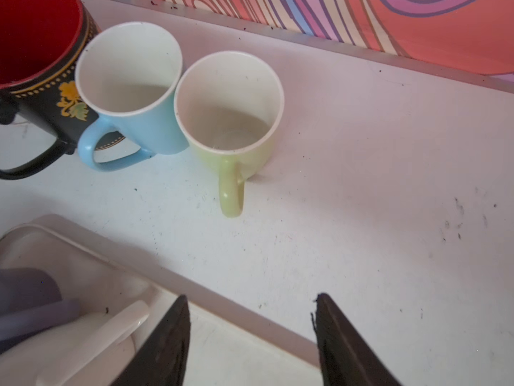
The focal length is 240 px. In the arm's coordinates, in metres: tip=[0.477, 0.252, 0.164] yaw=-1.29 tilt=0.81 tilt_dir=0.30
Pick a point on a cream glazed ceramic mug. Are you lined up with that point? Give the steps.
Cream glazed ceramic mug: at (230, 93)
Going straight down, the gripper lands at: (248, 280)
Offset right in the image ≈ -0.016 m
Offset up in the image ≈ 0.151 m
Image right, in the arm's axes = (cos(yaw), sin(yaw)) = (cos(-1.29), sin(-1.29)) = (0.277, -0.961)
Image up, in the arm's axes = (-sin(yaw), cos(yaw)) = (0.961, 0.277)
Move = offset right × image right + offset up × image up = -0.016 × (0.277, -0.961) + 0.151 × (0.961, 0.277) = (0.141, 0.057) m
Goal = tip + move = (0.477, 0.252) + (0.141, 0.057) = (0.618, 0.309) m
Length of the move = √(0.141² + 0.057²) = 0.152 m
Lined up (within 0.02 m)? 0.152 ≥ 0.02, so no
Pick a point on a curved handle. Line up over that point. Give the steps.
Curved handle: at (232, 181)
Going straight down, the gripper lands at: (248, 280)
Offset right in the image ≈ -0.010 m
Offset up in the image ≈ 0.065 m
Image right, in the arm's axes = (cos(yaw), sin(yaw)) = (cos(-1.29), sin(-1.29)) = (0.277, -0.961)
Image up, in the arm's axes = (-sin(yaw), cos(yaw)) = (0.961, 0.277)
Move = offset right × image right + offset up × image up = -0.010 × (0.277, -0.961) + 0.065 × (0.961, 0.277) = (0.060, 0.028) m
Goal = tip + move = (0.477, 0.252) + (0.060, 0.028) = (0.537, 0.280) m
Length of the move = √(0.060² + 0.028²) = 0.066 m
Lined up to begin with (within 0.02 m)? 0.066 ≥ 0.02, so no
